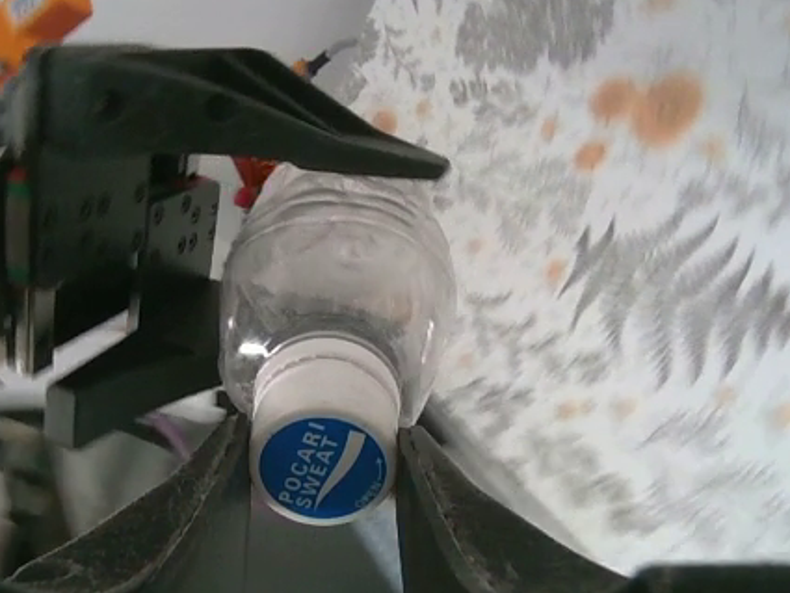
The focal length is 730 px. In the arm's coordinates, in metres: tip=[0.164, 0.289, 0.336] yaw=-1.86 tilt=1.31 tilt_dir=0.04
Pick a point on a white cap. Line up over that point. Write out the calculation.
White cap: at (322, 432)
Going straight down, the gripper lands at: (326, 435)
Gap right in the image ≈ 0.011 m
Gap up in the image ≈ -0.001 m
Image right, in the arm's axes = (cos(yaw), sin(yaw)) = (cos(-1.86), sin(-1.86)) = (-0.285, -0.958)
Image up, in the arm's axes = (-sin(yaw), cos(yaw)) = (0.958, -0.285)
Move = gap right × image right + gap up × image up = 0.011 × (-0.285, -0.958) + (-0.001) × (0.958, -0.285) = (-0.004, -0.010) m
New position = tip + move = (0.164, 0.289) + (-0.004, -0.010) = (0.160, 0.279) m
Length of the move = √((-0.004)² + (-0.010)²) = 0.011 m
Lined up to begin with (within 0.02 m)? 0.011 < 0.02, so yes
